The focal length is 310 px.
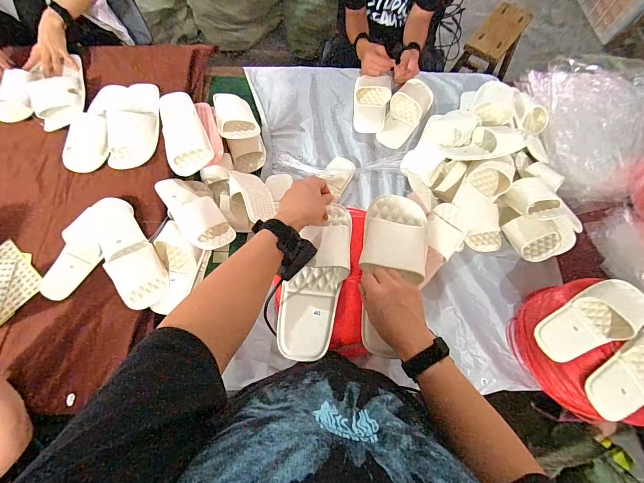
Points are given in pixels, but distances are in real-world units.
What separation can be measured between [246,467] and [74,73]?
113.0 cm

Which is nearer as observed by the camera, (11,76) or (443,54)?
(11,76)

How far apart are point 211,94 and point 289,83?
0.253 meters

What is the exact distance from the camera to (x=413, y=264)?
0.522 meters

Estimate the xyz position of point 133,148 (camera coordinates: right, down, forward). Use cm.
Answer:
(-47.9, -23.6, 79.1)

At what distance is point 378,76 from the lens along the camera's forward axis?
3.325 ft

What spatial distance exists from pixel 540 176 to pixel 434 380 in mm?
702

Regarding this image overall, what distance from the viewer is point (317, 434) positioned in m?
0.245

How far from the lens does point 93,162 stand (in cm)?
77.5

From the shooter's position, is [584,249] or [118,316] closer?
[118,316]

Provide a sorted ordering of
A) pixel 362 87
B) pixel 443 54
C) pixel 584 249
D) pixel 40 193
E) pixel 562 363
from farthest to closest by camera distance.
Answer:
pixel 443 54
pixel 362 87
pixel 584 249
pixel 40 193
pixel 562 363

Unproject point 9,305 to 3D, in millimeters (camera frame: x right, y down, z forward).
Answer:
(-672, 138, 668)

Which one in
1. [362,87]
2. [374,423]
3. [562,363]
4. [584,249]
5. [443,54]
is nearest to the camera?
[374,423]

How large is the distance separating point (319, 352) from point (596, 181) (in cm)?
93.7

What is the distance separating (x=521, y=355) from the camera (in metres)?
0.730

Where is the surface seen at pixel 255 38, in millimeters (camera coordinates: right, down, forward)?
(-421, -1282, 1962)

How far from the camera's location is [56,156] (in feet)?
2.584

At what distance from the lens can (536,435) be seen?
32.14 inches

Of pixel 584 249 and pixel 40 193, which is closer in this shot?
pixel 40 193

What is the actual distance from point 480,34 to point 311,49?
93.0 centimetres

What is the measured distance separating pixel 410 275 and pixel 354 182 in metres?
0.454

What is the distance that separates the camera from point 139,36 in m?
1.271

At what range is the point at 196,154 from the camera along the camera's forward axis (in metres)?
0.789
